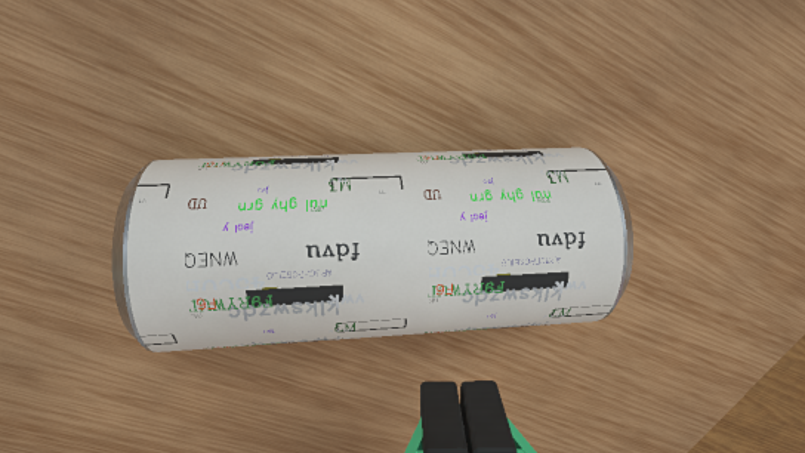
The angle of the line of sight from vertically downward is 32°.
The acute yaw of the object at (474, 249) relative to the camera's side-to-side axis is 1°.
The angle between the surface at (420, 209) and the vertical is 40°.
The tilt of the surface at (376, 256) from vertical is 63°.
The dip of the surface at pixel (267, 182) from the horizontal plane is 73°.
